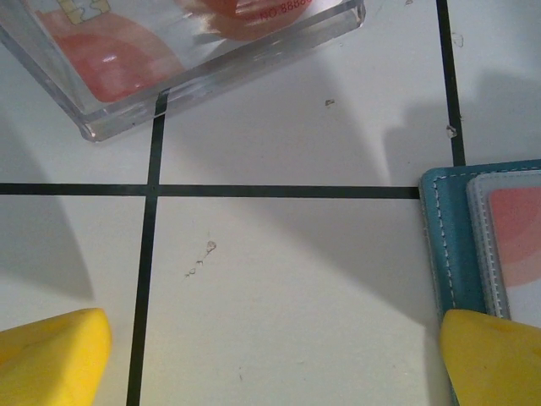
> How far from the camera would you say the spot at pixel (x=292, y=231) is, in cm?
10.5 centimeters.
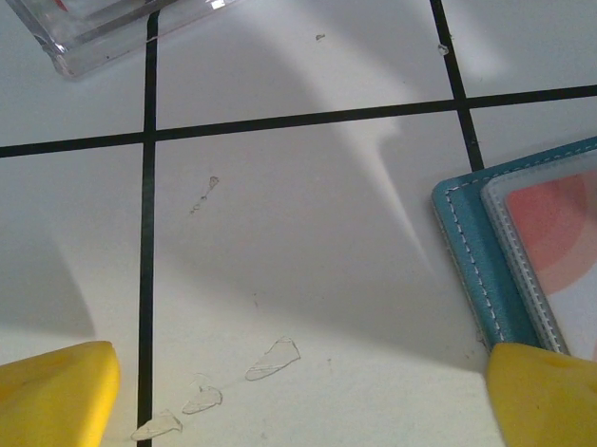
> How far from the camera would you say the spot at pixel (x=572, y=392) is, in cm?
6.8 centimeters.
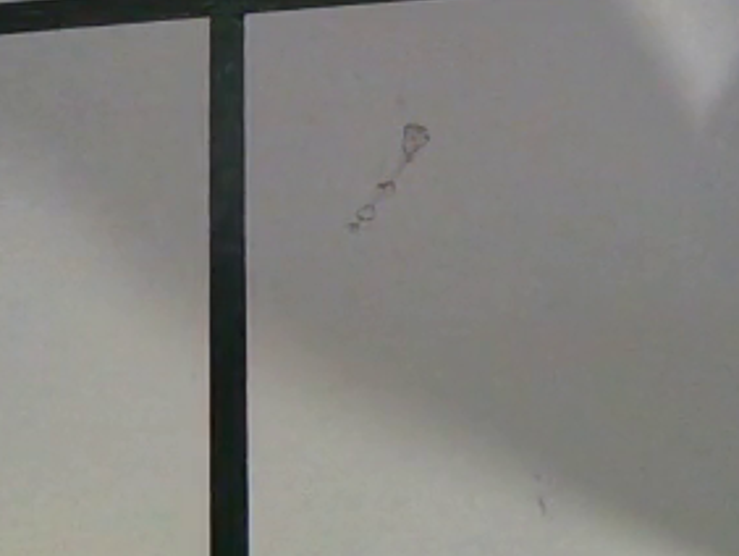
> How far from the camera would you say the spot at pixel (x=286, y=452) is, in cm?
10.6 centimeters.
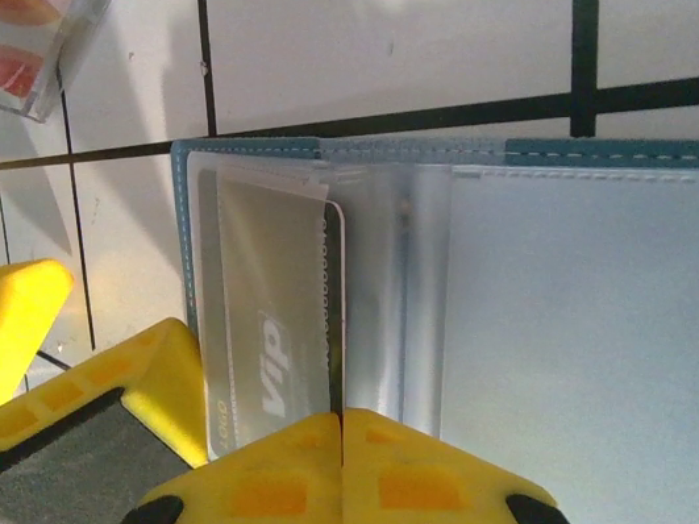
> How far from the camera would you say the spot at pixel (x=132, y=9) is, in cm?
16.3 centimeters.
